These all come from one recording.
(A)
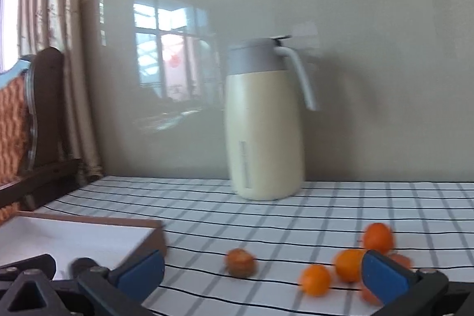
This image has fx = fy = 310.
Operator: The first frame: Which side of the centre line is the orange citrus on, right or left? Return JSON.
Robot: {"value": "right"}
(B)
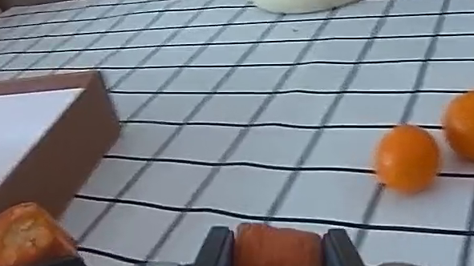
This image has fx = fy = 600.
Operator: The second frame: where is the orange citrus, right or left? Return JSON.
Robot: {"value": "right"}
